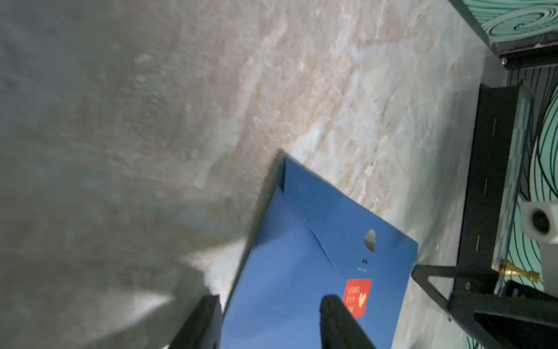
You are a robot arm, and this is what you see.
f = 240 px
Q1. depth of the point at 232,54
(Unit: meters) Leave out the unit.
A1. 0.089

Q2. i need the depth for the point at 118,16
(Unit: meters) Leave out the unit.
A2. 0.064

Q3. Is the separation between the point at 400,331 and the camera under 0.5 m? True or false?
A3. true

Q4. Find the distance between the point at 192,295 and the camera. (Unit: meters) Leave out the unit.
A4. 0.092

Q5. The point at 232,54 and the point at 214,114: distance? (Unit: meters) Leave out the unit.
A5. 0.023

